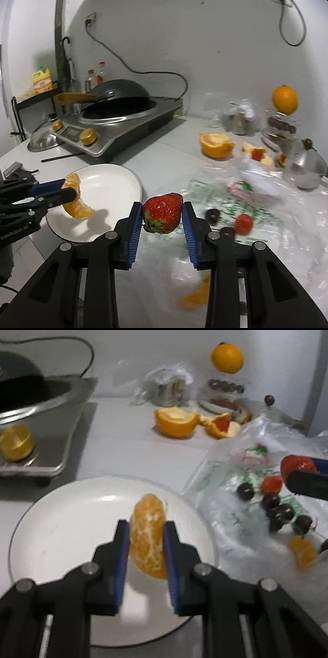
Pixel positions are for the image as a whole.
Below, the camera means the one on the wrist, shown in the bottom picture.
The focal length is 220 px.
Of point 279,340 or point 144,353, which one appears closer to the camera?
point 144,353

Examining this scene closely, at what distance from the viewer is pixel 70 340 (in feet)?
1.505

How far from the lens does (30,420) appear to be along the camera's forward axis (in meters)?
0.241

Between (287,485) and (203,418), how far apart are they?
15.19 inches

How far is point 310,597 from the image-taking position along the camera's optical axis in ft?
0.592

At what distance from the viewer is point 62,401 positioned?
298 mm

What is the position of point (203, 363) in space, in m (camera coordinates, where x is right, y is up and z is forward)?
(0.141, 0.425, 0.613)

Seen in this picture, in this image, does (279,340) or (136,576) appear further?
(279,340)

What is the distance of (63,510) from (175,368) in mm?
484

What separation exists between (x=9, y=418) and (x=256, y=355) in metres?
0.800

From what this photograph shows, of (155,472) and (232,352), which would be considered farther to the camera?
(232,352)

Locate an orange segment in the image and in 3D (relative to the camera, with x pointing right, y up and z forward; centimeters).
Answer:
[147, 536], at (-0.9, -2.3, 11.6)

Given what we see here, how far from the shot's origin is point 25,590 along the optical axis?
0.060 m

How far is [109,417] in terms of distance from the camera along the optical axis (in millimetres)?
480

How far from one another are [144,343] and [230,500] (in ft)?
1.738

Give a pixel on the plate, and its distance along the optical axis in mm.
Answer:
(61, 528), 207 mm

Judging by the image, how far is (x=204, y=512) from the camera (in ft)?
0.752

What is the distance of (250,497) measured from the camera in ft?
0.967

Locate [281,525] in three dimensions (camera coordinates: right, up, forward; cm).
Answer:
(15.2, -4.3, 24.8)
